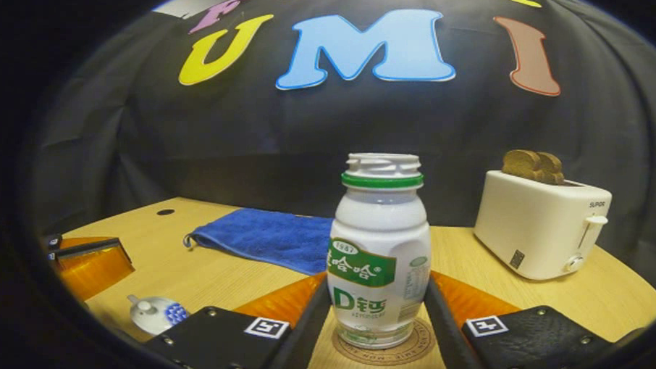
Prompt: Which is the more faraway one, the wooden tabletop at pixel column 224, row 279 or the spot at pixel column 363, row 40? Answer in a sentence.
Response: The farther one is the spot at pixel column 363, row 40.

Prompt: Checking: how far is the round coaster at pixel column 381, row 354 from my camera right now? Answer in a sentence.
Response: Its depth is about 0.113 m.

Prompt: How far away does the white toaster at pixel column 541, row 222 sit from the point where this was shot? Tell me briefly.
Response: 0.149 m or so.

Prompt: What's nearer the camera in this picture, the spot at pixel column 536, row 258 or the spot at pixel column 444, row 292? Answer in a sentence.
Response: The spot at pixel column 444, row 292 is nearer the lens.

Prompt: How far away does the spot at pixel column 228, row 94 sit from the point where this was shot? Tell me briefly.
Response: Roughly 0.465 m from the viewpoint.

Prompt: Compute the depth of the spot at pixel column 488, row 231 in camera coordinates. Tell me briefly.
Response: About 0.272 m.

Prompt: Give the depth of the spot at pixel column 310, row 332 relative to the camera. Answer in a sentence.
Response: I'd say 0.083 m.

